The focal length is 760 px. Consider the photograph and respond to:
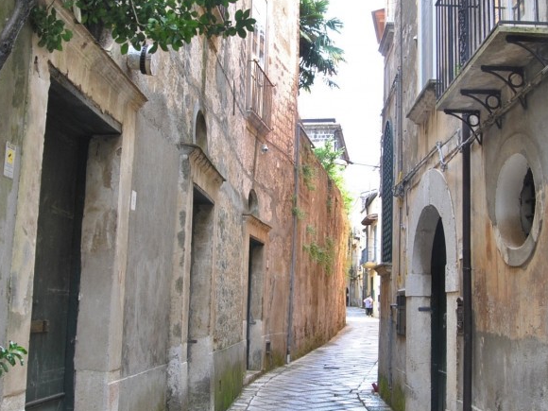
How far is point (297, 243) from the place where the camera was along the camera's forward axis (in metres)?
16.7

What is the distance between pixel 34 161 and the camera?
12.2ft

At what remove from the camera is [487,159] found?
5.81 meters

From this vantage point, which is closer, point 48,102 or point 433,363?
point 48,102

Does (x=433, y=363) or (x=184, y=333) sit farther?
(x=433, y=363)

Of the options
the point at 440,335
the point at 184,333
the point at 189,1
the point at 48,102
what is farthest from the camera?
the point at 440,335

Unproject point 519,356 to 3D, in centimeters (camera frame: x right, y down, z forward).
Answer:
(160, 98, 497)

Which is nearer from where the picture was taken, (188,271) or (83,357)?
(83,357)

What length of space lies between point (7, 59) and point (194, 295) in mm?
5156

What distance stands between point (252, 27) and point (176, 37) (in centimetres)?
65

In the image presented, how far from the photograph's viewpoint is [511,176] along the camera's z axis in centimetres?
540

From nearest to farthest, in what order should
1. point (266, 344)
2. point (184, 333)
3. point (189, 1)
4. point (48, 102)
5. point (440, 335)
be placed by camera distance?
point (189, 1) → point (48, 102) → point (184, 333) → point (440, 335) → point (266, 344)

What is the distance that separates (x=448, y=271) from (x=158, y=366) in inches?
107

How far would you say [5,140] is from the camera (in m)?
3.37

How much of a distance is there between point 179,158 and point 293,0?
9.14m

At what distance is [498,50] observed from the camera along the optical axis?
4606 millimetres

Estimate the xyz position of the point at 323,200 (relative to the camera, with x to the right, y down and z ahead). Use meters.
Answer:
(1.39, -0.14, 21.32)

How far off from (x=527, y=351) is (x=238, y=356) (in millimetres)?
6283

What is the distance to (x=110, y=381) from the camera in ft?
16.2

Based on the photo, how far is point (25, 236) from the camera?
11.9 ft

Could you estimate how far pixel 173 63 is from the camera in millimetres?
6500

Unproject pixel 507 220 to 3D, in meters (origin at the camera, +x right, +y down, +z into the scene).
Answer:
(1.68, 0.11, 5.46)

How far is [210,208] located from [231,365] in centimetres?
251
